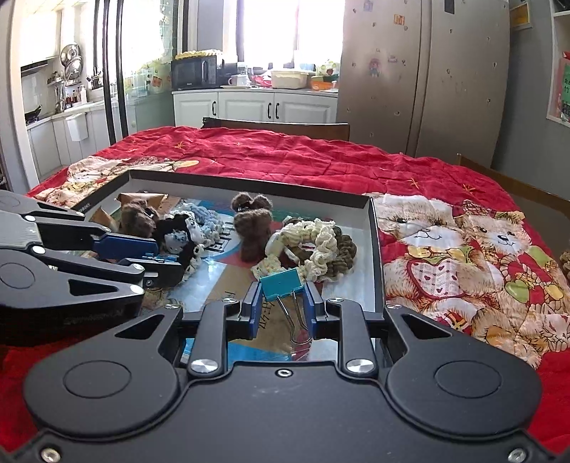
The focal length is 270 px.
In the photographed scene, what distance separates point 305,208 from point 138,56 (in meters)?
2.155

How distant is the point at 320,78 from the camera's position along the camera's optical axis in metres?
1.683

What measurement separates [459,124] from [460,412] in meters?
1.464

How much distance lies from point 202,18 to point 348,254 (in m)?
2.609

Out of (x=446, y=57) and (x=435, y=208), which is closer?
(x=435, y=208)

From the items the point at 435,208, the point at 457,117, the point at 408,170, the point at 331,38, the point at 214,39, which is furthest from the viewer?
the point at 214,39

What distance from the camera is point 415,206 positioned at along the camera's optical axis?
1.075 ft

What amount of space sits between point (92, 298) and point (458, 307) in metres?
0.247

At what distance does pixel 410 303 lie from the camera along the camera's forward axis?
0.197 metres

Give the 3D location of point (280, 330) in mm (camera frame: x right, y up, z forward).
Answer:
(-2, -73, 172)

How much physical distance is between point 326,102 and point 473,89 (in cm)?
94.8

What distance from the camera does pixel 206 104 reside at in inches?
72.79

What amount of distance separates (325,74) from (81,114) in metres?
2.470

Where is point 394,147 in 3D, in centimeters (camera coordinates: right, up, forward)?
(57.6, 40.0, 126.1)

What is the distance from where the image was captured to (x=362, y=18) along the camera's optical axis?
3.194 feet

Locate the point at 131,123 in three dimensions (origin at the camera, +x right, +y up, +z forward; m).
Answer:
(-1.206, 0.803, 1.743)

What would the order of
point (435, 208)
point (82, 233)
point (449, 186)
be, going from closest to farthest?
point (82, 233) < point (435, 208) < point (449, 186)

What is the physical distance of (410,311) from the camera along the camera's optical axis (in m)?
0.083

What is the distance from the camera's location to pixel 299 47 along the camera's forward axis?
6.046ft

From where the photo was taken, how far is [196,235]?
0.221 m

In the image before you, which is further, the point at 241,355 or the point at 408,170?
the point at 408,170

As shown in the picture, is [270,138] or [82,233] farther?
[270,138]

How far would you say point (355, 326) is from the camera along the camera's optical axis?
7.6 cm
